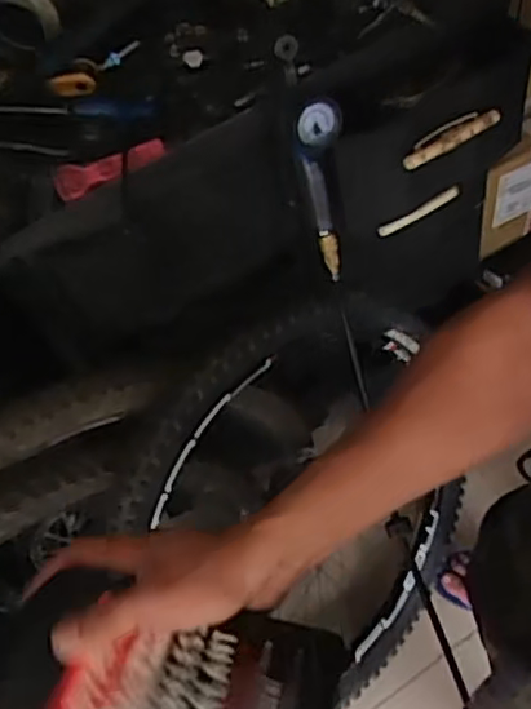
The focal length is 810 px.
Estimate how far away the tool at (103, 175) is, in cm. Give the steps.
Opposite edges: (54, 186), (166, 152)
Actual size across the line of sight ~ 12.7 cm
Size in the image = sqrt((166 - 54)**2 + (186 - 152)**2) = 117 px
Depth = focal length * actual size / size in the image = 810 * 12.7 / 117 = 87.9 cm
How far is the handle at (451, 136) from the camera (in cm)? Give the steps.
Opposite edges: (402, 165), (499, 111)
Actual size across the line of sight ~ 13.8 cm
Size in the image = sqrt((499 - 402)**2 + (165 - 111)**2) = 111 px
Depth = focal length * actual size / size in the image = 810 * 13.8 / 111 = 100.7 cm
